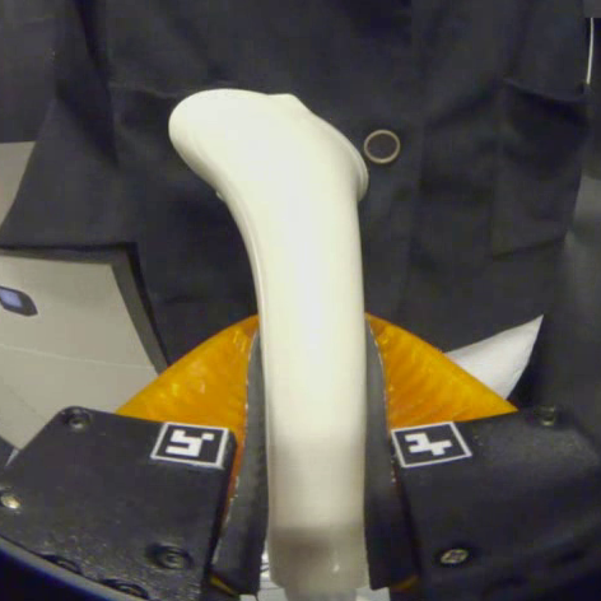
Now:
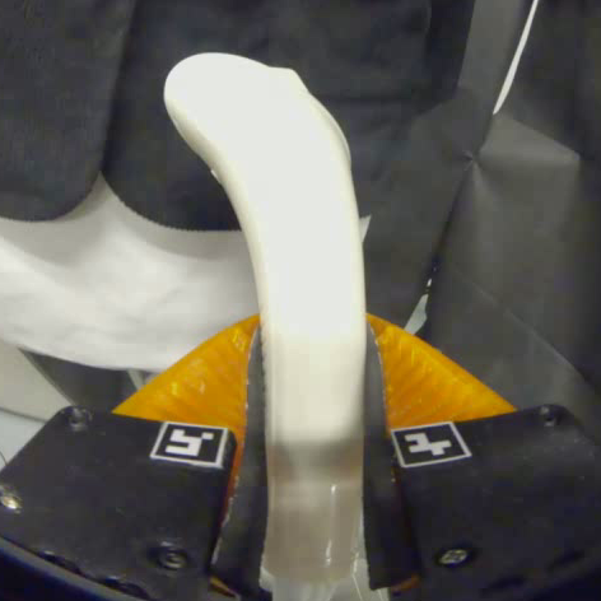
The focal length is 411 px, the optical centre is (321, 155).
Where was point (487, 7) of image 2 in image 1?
hidden
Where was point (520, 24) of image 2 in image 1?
hidden
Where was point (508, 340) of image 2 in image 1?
out of view
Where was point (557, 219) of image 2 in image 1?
out of view
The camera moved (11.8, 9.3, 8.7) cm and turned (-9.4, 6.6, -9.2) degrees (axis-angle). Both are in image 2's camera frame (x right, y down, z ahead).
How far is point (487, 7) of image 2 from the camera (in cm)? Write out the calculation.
Same point in image 1: hidden, so can't triangulate
Depth: about 69.4 cm
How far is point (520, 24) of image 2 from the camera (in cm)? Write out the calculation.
Same point in image 1: hidden, so can't triangulate
Depth: about 71.5 cm
